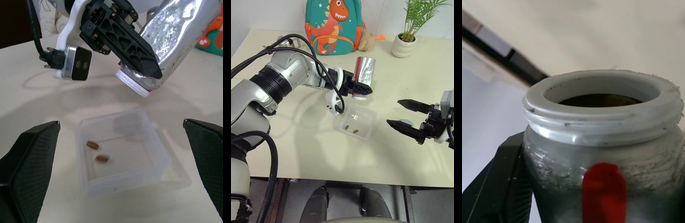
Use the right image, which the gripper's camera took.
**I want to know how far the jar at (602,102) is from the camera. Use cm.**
7.9

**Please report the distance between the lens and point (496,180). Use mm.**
65

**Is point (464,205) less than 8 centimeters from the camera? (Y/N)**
Y

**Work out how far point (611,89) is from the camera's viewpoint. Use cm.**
7.8

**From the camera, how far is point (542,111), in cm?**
6.1

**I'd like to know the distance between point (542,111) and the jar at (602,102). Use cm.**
2.4

